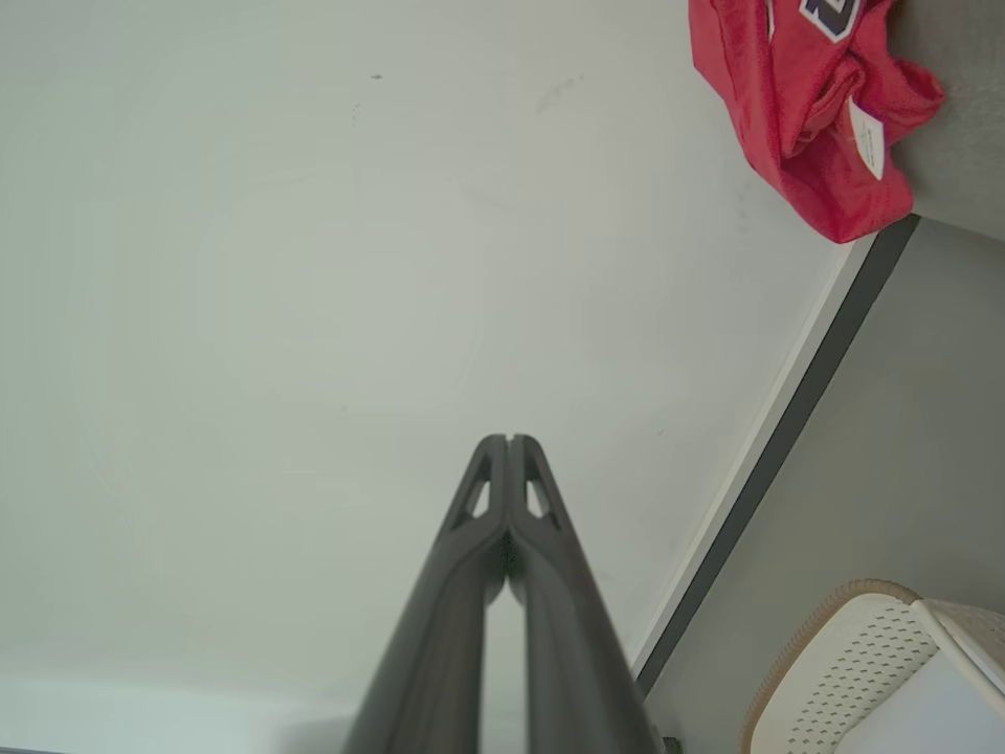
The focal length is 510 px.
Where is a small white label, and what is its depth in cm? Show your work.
Pixel: (868, 129)
Edge pixels: (864, 111), (879, 179)
Apparent size = sqrt((879 - 864)^2 + (179 - 111)^2) = 70 px
Actual size: about 2.9 cm
Distance from the camera = focal length * actual size / apparent size = 510 * 2.9 / 70 = 21.1 cm
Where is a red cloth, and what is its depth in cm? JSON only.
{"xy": [789, 76], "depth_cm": 23.6}
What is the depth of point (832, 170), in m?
0.274
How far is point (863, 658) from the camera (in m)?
0.445
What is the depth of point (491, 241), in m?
0.546
